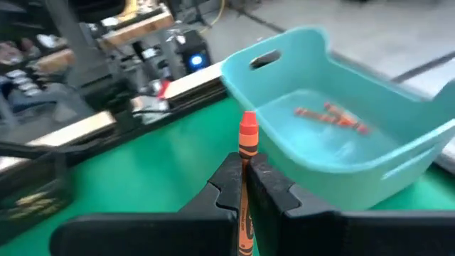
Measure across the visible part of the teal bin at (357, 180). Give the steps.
Physical size: about 25.1 cm
Opposite edges: (222, 77), (433, 160)
Size in the image = sqrt((433 - 222)^2 + (160 - 77)^2) = 227 px
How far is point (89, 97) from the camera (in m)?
0.403
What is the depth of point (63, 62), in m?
1.301
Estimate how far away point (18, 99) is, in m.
1.411
